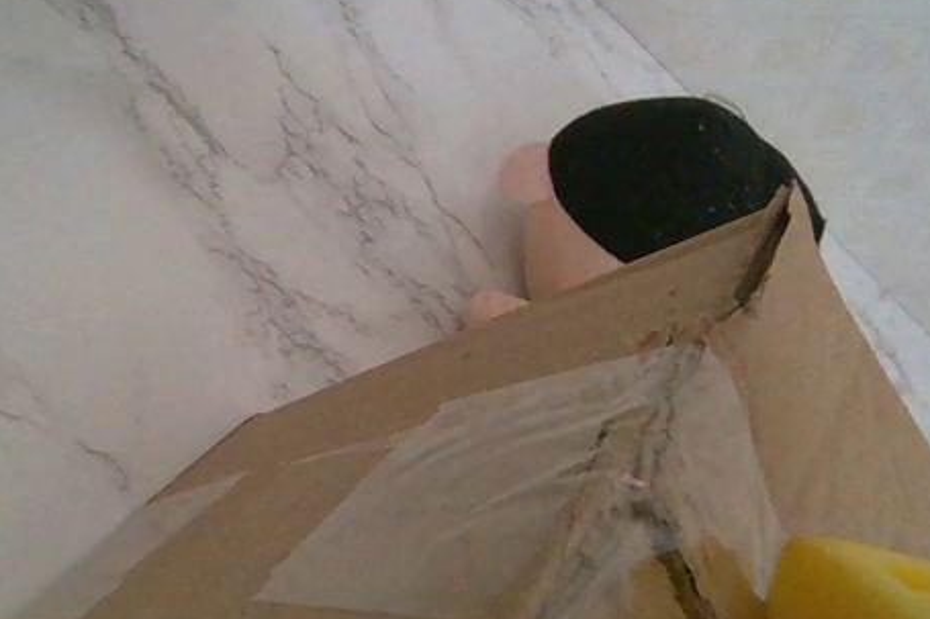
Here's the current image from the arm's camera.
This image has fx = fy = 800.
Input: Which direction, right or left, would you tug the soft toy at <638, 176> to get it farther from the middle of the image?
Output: Right.
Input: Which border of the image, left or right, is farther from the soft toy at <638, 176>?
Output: Left.
